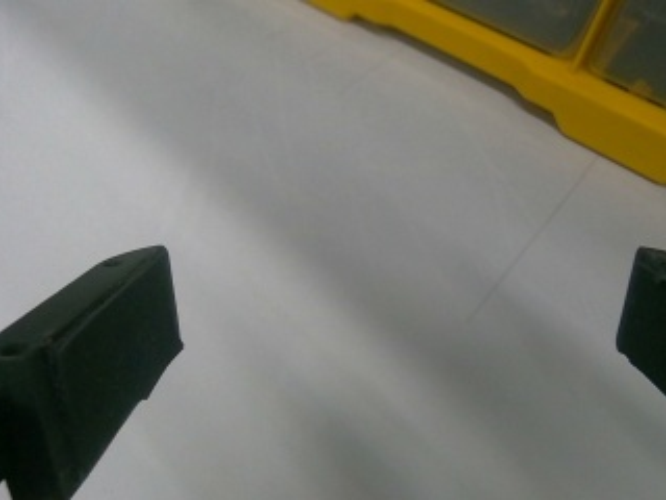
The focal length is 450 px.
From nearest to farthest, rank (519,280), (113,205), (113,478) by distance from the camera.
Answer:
(113,478) → (519,280) → (113,205)

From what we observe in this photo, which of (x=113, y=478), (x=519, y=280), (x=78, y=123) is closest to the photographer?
(x=113, y=478)

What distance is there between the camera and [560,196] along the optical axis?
191mm

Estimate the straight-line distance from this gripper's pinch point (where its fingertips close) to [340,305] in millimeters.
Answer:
55

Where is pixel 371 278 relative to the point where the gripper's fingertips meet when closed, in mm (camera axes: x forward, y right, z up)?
(59, -1, -2)

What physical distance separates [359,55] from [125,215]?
0.484 feet

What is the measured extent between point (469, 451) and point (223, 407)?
78mm

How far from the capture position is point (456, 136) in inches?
8.35

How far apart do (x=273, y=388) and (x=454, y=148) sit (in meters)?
0.133

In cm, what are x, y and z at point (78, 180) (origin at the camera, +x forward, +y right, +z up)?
(19.7, -10.8, 3.0)

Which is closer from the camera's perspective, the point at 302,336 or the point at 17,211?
the point at 302,336

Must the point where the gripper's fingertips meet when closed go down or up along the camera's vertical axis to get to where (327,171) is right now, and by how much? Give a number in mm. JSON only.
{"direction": "up", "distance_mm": 43}

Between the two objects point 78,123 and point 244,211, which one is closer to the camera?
point 244,211

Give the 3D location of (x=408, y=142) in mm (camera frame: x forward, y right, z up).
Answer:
(210, 36, 50)

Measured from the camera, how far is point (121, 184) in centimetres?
19.6

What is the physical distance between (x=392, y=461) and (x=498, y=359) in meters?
0.050

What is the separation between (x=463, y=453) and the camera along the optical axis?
0.136 metres

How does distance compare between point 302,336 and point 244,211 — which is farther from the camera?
point 244,211

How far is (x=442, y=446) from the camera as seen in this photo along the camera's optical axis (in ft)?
0.450

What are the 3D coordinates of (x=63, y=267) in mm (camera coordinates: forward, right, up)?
(173, -100, -7)

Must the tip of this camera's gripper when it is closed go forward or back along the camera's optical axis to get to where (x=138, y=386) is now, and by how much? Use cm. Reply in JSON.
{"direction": "back", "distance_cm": 3.1}

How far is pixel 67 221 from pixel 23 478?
0.145 meters

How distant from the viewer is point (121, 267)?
8.1 cm

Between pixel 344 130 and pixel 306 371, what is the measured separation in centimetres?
11.7

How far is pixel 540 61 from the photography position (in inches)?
7.97

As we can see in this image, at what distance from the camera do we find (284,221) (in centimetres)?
18.5

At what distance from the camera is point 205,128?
0.215 m
